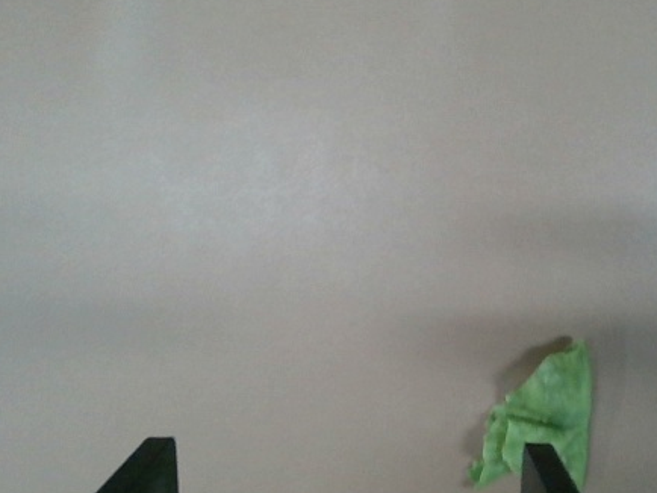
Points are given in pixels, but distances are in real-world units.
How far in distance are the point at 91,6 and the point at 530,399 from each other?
442 millimetres

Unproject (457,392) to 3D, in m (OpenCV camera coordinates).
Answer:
(0.098, 0.111, 0.437)

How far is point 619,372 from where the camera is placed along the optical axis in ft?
1.36

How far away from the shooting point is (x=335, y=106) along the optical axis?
0.44 meters

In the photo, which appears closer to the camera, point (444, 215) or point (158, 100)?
point (444, 215)

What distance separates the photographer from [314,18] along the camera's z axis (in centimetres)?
43.7

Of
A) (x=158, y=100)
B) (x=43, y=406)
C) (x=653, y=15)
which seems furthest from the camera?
(x=43, y=406)

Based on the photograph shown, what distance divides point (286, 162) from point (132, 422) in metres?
0.24

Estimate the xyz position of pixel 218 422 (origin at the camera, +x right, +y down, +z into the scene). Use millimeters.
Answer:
(-86, 140, 473)

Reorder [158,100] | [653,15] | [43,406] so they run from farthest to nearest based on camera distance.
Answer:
[43,406] > [158,100] > [653,15]

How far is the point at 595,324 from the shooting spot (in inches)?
16.33

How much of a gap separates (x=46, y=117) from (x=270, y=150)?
0.18 m

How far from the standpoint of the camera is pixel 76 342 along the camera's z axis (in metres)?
0.49

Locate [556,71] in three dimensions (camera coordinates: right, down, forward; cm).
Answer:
(16.4, -12.6, 40.8)

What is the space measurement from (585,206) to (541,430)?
16.5 centimetres

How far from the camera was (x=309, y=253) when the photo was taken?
0.45 meters

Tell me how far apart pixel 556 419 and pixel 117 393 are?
1.119ft

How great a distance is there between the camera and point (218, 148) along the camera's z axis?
18.00 inches

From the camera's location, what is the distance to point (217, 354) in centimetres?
46.9

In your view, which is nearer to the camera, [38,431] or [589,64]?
[589,64]

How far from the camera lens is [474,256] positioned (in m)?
0.43

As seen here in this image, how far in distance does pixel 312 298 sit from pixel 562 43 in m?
0.26

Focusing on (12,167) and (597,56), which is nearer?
(597,56)
